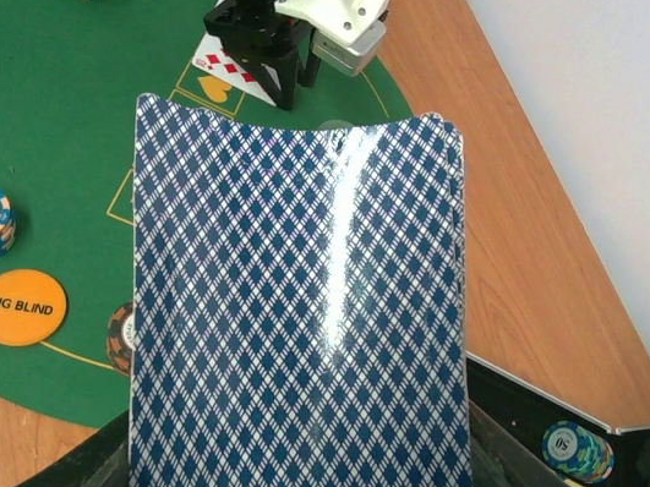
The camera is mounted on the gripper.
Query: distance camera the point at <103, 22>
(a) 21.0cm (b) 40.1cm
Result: (b) 40.1cm
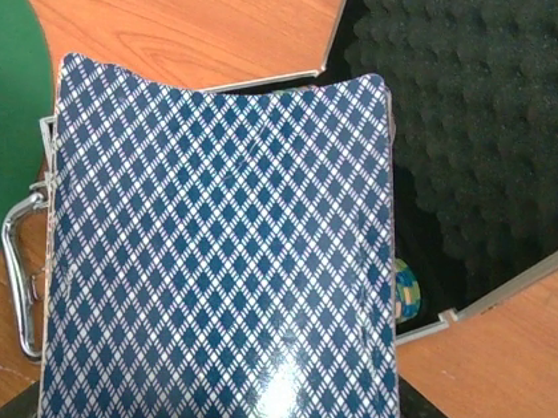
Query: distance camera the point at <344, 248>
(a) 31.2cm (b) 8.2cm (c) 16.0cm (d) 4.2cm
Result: (b) 8.2cm
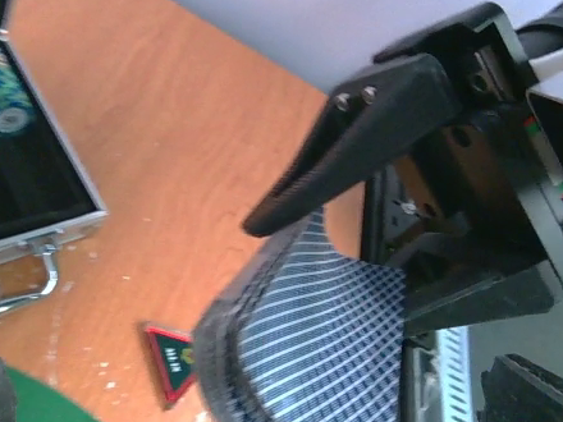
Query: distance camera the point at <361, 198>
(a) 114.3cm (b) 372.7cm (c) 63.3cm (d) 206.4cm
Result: (c) 63.3cm
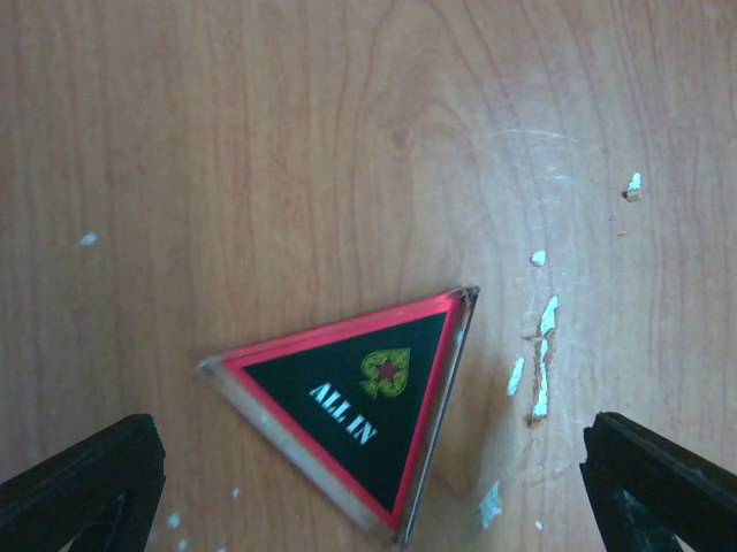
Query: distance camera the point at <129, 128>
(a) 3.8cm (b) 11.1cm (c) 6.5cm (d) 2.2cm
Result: (b) 11.1cm
